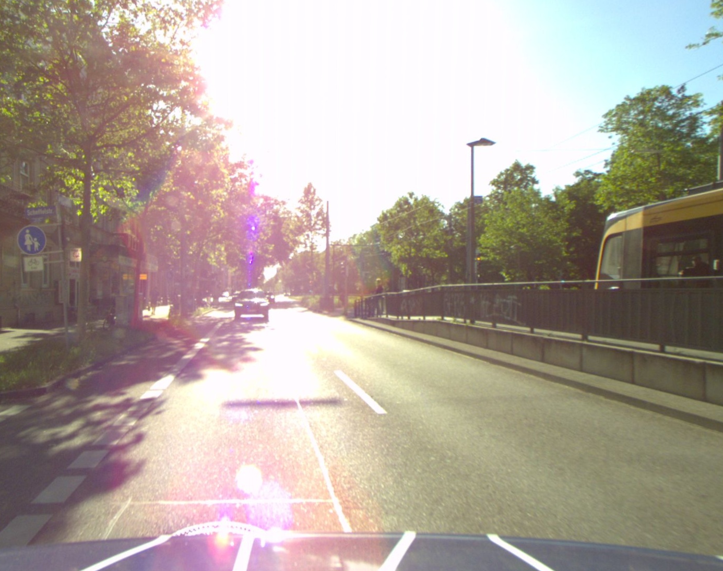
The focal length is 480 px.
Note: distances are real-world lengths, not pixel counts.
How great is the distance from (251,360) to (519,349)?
17.9ft

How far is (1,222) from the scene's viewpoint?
14320 millimetres

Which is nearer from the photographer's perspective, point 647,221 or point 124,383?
point 124,383

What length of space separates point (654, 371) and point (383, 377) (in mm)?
3731

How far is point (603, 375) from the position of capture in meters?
7.86

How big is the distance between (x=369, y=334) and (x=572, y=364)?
28.3 ft

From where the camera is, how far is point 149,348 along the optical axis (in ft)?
42.6

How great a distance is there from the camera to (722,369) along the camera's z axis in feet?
21.5

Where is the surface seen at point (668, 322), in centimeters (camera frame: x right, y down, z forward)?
(366, 47, 705)

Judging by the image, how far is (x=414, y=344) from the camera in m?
13.9

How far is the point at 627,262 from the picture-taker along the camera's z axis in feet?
43.7

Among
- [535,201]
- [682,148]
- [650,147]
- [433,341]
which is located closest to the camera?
[433,341]

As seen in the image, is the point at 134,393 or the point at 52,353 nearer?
the point at 134,393

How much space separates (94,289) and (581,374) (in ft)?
87.6

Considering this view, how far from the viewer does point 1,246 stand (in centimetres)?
1534

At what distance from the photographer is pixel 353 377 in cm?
873

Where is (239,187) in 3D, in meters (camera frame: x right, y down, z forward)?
(-8.96, -6.98, 32.83)

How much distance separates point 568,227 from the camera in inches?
2315

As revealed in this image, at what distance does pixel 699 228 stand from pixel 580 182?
59.5 meters

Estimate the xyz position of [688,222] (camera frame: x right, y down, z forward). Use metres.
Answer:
(6.39, -1.29, 11.71)

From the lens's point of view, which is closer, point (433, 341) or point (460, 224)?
point (433, 341)

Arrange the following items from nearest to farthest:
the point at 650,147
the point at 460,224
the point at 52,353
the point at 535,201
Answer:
the point at 52,353, the point at 650,147, the point at 535,201, the point at 460,224

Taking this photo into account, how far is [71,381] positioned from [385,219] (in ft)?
157
